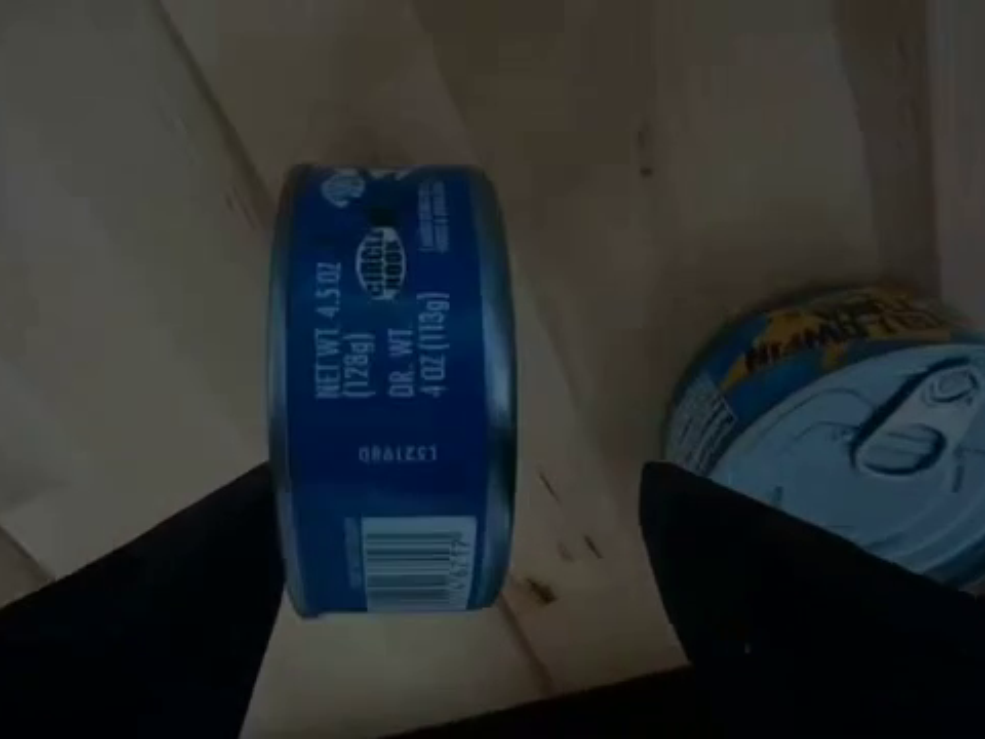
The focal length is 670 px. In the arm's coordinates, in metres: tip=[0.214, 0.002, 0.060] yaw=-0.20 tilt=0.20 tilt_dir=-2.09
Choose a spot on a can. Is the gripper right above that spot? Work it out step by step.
Can: at (388, 306)
Going straight down, the gripper lands at: (463, 486)
Gap right in the image ~ -0.011 m
Gap up in the image ~ 0.034 m
Image right, in the arm's axes = (cos(yaw), sin(yaw)) = (cos(-0.20), sin(-0.20)) = (0.980, -0.199)
Image up, in the arm's axes = (-sin(yaw), cos(yaw)) = (0.199, 0.980)
Move = gap right * image right + gap up * image up = -0.011 * (0.980, -0.199) + 0.034 * (0.199, 0.980) = (-0.004, 0.036) m
New position = tip + move = (0.214, 0.002) + (-0.004, 0.036) = (0.210, 0.038) m
Length of the move = sqrt((-0.004)**2 + 0.036**2) = 0.036 m
Lined up (within 0.02 m)? 0.036 >= 0.02, so no
